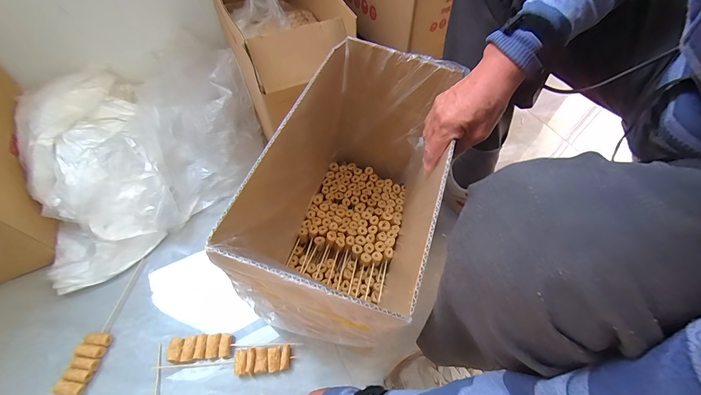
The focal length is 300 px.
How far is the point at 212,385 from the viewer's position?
497 mm

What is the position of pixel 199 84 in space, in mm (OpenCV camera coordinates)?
(-310, -233, 620)

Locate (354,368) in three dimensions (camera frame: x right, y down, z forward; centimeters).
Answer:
(0.6, 29.1, 51.5)

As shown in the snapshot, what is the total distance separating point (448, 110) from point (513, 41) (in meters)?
0.10

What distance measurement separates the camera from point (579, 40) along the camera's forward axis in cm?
38.5

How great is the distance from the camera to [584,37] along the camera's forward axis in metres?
0.38

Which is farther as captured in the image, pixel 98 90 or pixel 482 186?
pixel 98 90

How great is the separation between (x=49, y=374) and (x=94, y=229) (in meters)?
0.24

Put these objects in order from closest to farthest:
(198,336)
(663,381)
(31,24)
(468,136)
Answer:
1. (663,381)
2. (468,136)
3. (198,336)
4. (31,24)

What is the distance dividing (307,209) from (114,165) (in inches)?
13.97

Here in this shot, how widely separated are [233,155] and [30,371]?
491mm

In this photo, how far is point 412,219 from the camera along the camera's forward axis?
0.54m

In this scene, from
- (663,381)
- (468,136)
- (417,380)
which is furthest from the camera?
(417,380)

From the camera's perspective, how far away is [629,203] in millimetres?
139

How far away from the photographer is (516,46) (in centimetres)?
33.7

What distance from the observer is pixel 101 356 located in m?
0.50

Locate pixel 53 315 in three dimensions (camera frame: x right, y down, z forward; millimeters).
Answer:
(-526, 208, 534)

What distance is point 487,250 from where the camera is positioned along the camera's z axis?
162 millimetres

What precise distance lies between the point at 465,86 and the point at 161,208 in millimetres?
575

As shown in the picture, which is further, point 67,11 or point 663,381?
point 67,11

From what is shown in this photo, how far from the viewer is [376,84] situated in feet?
1.68

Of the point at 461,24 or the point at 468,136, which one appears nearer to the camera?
the point at 468,136

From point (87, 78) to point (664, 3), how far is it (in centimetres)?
96.1
